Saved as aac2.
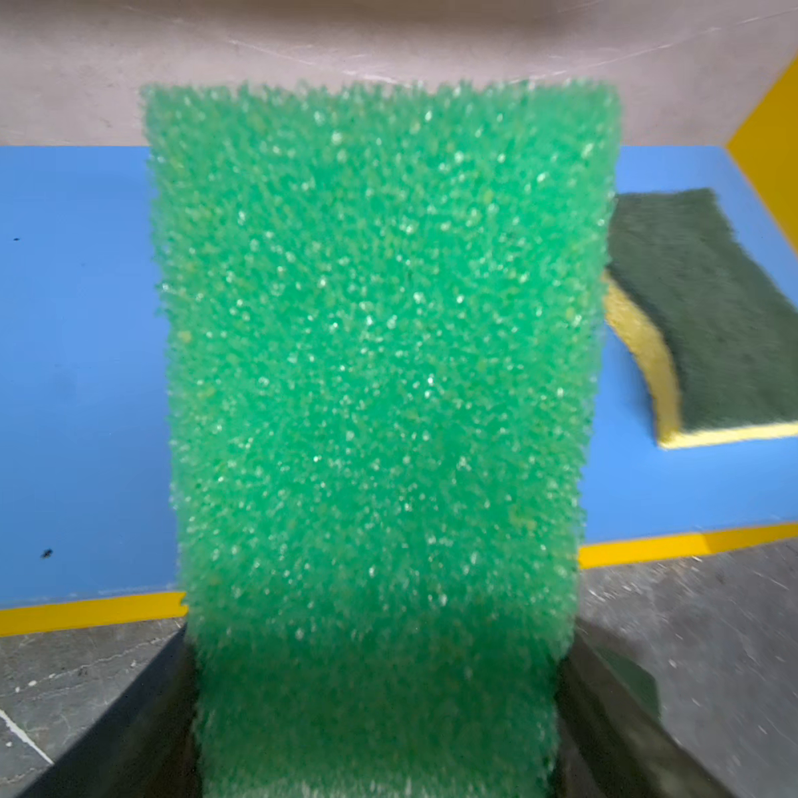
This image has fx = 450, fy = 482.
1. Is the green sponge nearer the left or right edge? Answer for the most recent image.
right
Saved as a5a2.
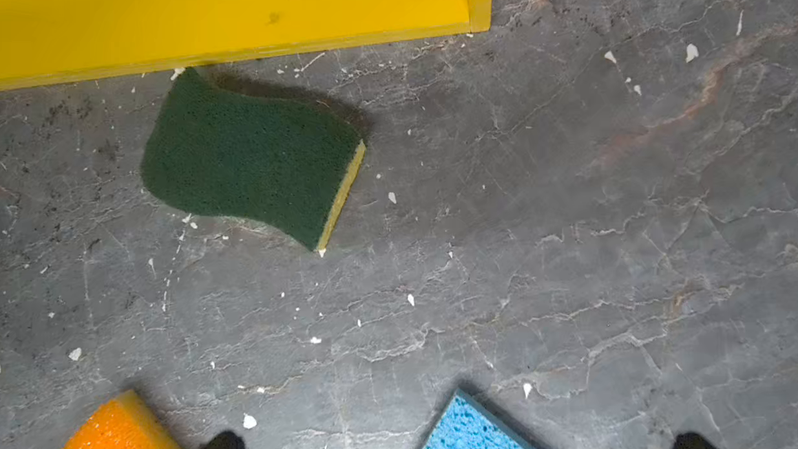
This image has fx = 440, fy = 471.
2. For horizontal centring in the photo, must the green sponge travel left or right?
right
